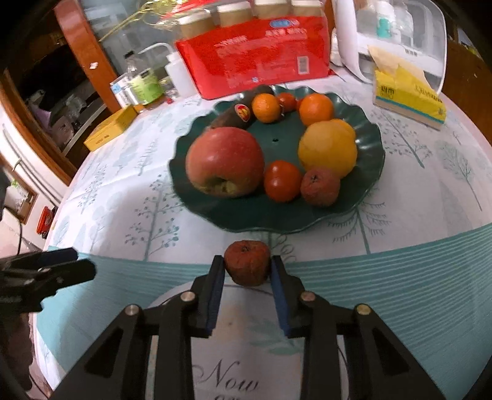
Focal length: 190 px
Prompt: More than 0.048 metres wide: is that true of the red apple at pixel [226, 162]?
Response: yes

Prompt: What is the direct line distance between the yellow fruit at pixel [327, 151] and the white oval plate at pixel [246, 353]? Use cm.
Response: 16.4

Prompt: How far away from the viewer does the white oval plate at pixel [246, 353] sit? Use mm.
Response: 108

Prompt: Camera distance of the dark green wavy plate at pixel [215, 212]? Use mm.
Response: 156

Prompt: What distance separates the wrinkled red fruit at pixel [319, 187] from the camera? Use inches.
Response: 4.9

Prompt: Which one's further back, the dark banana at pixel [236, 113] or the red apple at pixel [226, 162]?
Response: dark banana

